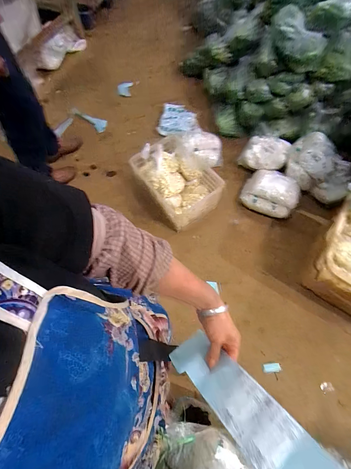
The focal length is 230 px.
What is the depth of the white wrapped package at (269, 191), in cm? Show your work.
Edges: (244, 184), (297, 205)
True size ≈ 33.6 cm
Size in the image = √((297 − 244)² + (205 − 184)²) = 57 px
Depth = focal length × true size ÷ size in the image = 230 × 33.6 ÷ 57 = 135.6 cm
